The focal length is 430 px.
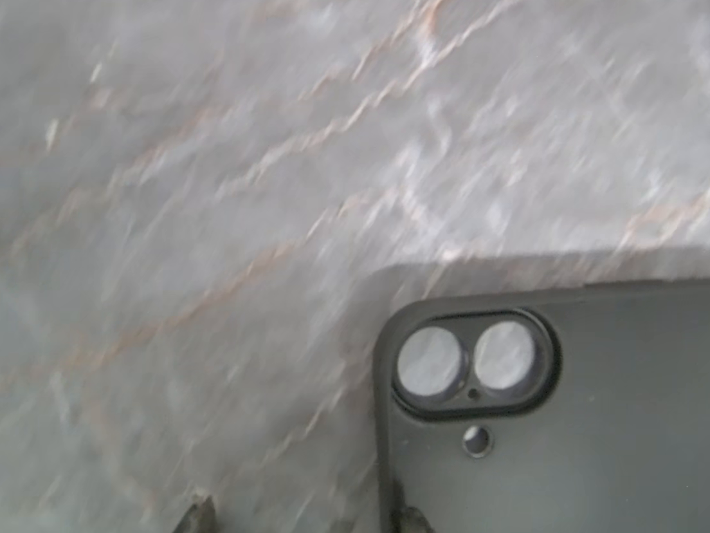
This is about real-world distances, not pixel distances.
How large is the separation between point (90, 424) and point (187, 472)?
24 mm

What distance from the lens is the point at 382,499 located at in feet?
0.333

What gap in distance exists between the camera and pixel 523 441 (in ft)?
0.351

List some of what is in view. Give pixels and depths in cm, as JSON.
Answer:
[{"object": "black phone case", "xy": [670, 434], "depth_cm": 11.2}]

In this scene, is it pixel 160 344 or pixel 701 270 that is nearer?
pixel 160 344

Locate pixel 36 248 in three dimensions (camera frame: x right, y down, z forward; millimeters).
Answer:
(-73, -4, 90)

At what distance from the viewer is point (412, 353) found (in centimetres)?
10.3

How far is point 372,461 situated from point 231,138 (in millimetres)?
78

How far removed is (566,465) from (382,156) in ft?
0.266

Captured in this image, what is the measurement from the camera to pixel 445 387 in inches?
4.12

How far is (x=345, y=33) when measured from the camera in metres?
0.103

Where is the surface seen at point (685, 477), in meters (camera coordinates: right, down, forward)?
(0.078, 0.048, 0.113)

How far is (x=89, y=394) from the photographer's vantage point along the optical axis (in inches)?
3.57

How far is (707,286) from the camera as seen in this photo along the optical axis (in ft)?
0.375

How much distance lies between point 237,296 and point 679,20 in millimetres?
124

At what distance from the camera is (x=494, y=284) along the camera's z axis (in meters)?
0.108
